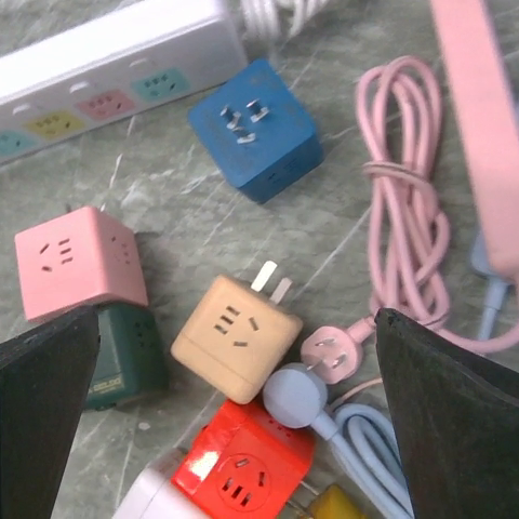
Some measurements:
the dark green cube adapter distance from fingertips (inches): 5.9
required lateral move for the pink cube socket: left
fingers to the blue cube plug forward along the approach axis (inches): 6.1
